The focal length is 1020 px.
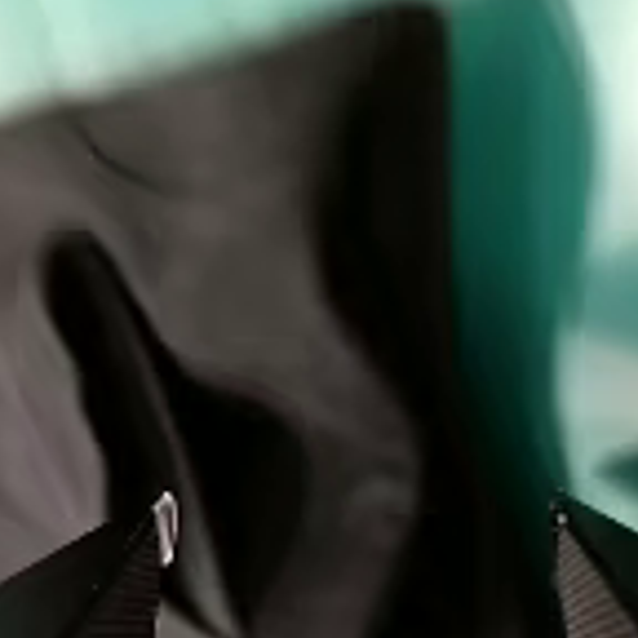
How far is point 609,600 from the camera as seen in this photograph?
0.136 meters

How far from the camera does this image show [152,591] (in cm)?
15.4

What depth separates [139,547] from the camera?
146 mm

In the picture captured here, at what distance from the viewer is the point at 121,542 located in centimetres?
14.4

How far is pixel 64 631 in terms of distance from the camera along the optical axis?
12.0 cm

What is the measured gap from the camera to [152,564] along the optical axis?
0.154 meters

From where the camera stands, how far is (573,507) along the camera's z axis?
156 mm

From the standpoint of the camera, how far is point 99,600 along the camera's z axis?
13.0 cm
